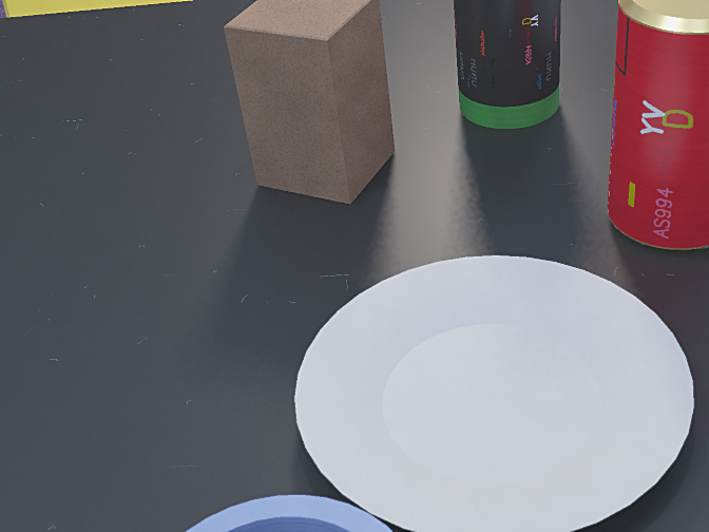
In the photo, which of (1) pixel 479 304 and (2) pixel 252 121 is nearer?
(1) pixel 479 304

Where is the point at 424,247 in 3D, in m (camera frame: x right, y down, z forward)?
(0.036, -0.009, 0.504)

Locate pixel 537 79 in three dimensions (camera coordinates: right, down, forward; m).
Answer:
(0.106, -0.108, 0.567)

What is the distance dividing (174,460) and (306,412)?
2.35 inches

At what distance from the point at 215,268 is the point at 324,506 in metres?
0.211

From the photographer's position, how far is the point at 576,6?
2.309 feet

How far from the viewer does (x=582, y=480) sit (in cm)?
36.5

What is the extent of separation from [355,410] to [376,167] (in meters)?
0.191

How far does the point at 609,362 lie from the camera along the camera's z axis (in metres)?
0.415

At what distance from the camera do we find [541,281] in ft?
1.485

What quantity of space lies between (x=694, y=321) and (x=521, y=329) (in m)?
0.078

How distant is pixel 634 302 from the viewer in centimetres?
43.0

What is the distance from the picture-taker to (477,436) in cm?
39.7

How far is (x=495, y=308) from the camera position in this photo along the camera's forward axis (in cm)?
45.0

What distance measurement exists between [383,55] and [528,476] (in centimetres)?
25.9

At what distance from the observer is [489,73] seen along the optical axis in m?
0.565

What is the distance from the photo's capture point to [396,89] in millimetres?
638

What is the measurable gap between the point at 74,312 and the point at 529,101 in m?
0.281

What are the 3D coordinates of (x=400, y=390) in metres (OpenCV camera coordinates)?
(0.020, 0.053, 0.422)
